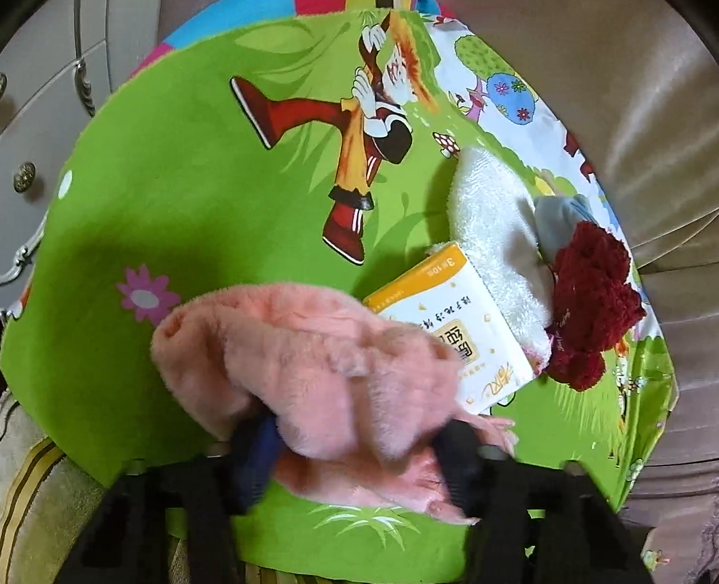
Query: If I'm looking through this camera, how far away is the fluffy pink cloth at x=321, y=369 (cm)? Answer in JSON.
Result: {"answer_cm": 7.8}
Query: If I'm looking through this camera, how far away is the green cartoon-print sheet at x=178, y=187 (cm)? Answer in JSON.
Result: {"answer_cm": 8.8}
Query: If I'm looking through this camera, how far away is the spot at x=178, y=203 (cm)? Answer in JSON.
Result: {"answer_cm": 9.0}
